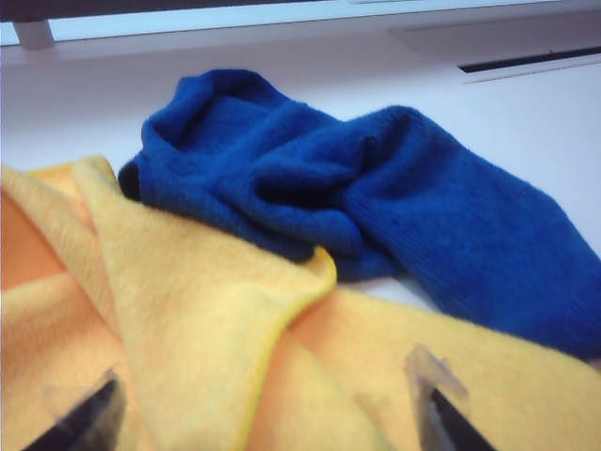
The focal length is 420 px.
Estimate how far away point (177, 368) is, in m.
0.135
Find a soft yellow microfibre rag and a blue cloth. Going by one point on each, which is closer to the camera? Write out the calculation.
Soft yellow microfibre rag: at (237, 348), depth ≈ 13.5 cm
Blue cloth: at (380, 188), depth ≈ 19.9 cm
Compare the depths: 13.5 < 19.9
Closer: soft yellow microfibre rag
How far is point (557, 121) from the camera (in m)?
0.320
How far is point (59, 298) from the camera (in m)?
0.153
